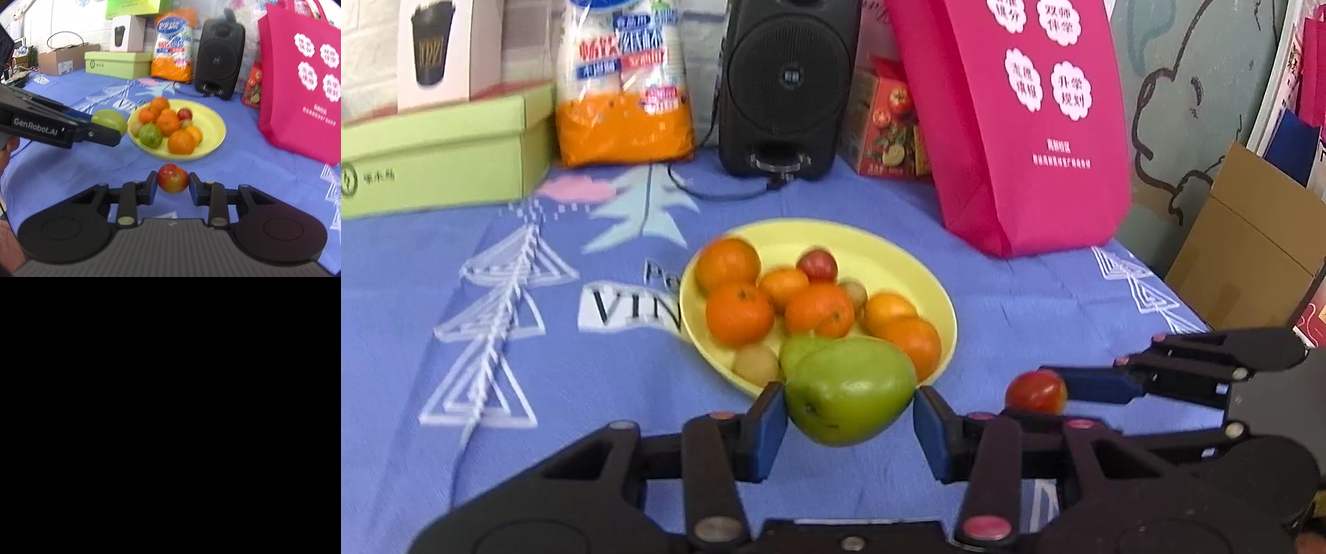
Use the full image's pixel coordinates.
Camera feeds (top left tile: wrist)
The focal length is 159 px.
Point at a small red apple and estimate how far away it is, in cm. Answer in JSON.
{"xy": [173, 178], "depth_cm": 12.2}
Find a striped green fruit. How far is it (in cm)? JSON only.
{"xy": [150, 132], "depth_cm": 24.0}
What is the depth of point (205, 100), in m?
0.411
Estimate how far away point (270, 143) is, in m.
0.287
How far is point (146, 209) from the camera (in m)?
0.164
